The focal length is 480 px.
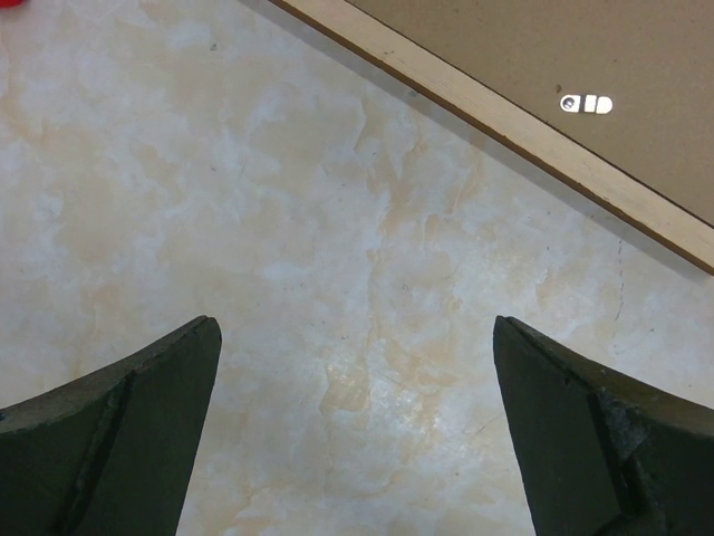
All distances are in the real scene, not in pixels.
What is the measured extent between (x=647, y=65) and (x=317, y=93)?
0.160 meters

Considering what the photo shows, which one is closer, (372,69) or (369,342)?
(372,69)

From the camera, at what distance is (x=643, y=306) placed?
25.5 centimetres

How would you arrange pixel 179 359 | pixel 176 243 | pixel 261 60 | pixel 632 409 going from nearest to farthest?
pixel 632 409, pixel 179 359, pixel 261 60, pixel 176 243

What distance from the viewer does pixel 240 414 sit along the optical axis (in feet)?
0.944

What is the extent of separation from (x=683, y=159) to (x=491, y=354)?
135 millimetres

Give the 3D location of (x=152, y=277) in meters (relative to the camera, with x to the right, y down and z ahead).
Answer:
(-0.119, 0.006, 0.279)

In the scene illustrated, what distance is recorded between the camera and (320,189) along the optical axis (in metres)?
0.261

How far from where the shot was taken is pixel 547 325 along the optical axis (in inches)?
10.30

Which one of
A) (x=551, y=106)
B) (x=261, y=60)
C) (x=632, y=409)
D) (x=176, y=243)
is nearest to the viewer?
(x=632, y=409)

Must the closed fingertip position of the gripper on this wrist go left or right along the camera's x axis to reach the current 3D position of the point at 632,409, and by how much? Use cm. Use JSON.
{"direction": "right", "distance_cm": 4.7}

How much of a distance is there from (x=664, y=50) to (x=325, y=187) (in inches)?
6.87

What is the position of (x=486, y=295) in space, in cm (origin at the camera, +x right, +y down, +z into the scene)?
(7.0, 1.5, 26.2)

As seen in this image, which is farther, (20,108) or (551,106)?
(20,108)

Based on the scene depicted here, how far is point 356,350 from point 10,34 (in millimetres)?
261

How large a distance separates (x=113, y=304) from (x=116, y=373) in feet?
0.681

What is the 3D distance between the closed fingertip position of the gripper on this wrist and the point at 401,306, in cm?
12.1

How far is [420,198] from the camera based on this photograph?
0.844ft

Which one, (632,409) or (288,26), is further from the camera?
(288,26)

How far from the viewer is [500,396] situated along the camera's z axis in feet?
0.888

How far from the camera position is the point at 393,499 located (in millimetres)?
287

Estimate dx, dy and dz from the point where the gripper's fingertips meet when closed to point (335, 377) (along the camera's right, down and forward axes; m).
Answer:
(-0.012, 0.044, 0.129)

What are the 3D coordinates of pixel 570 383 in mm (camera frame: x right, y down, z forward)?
(44, 24, 98)

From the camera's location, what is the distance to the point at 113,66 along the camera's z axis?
0.261 m

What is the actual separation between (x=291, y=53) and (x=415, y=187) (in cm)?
9.6

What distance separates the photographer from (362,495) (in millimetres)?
289

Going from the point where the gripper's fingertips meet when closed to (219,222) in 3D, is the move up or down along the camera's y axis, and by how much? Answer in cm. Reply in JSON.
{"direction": "up", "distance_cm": 4.5}
